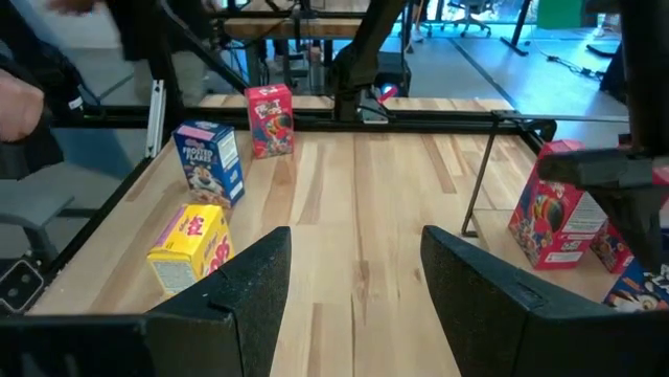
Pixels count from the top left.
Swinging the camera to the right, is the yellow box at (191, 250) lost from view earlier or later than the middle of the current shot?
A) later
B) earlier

B) earlier

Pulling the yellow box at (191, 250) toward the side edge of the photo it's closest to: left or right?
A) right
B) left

B) left

